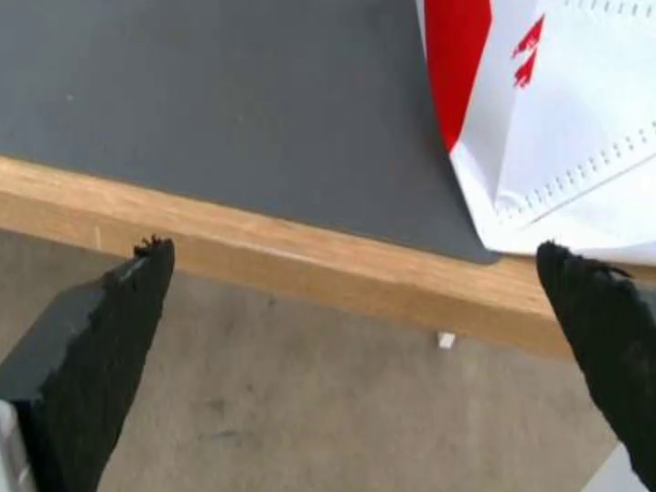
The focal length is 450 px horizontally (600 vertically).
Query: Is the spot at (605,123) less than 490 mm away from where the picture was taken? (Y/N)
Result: Y
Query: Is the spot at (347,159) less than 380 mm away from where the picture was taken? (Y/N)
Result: Y
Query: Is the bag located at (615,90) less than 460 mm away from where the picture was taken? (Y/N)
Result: Y
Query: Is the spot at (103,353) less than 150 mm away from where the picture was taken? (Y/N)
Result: Y
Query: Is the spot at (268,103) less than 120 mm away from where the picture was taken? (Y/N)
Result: N
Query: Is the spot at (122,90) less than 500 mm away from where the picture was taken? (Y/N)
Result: Y
